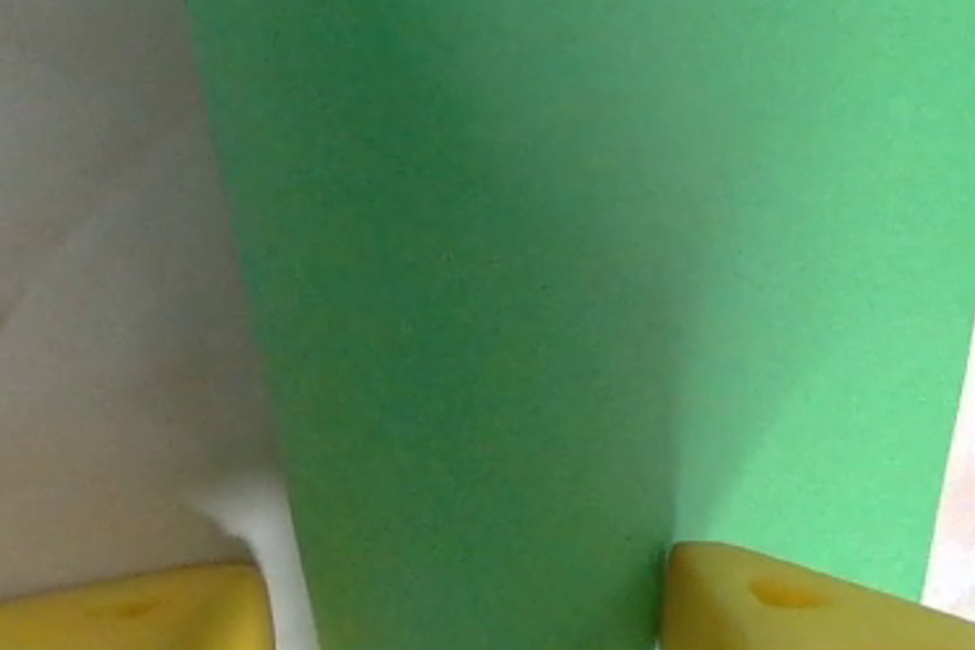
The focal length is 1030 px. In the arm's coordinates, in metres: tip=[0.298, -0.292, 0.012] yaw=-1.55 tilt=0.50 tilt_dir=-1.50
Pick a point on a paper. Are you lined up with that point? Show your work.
Paper: pixel (614, 53)
Where the gripper would land: (449, 590)
Offset right in the picture ≈ 0.009 m
Offset up in the picture ≈ 0.051 m
Picture right, in the arm's axes = (cos(yaw), sin(yaw)) = (cos(-1.55), sin(-1.55)) = (0.021, -1.000)
Picture up, in the arm's axes = (-sin(yaw), cos(yaw)) = (1.000, 0.021)
Move = offset right × picture right + offset up × picture up = 0.009 × (0.021, -1.000) + 0.051 × (1.000, 0.021) = (0.051, -0.008) m
Goal = tip + move = (0.298, -0.292) + (0.051, -0.008) = (0.349, -0.300) m
Length of the move = √(0.051² + (-0.008)²) = 0.052 m
Lined up (within 0.02 m)? 0.052 ≥ 0.02, so no
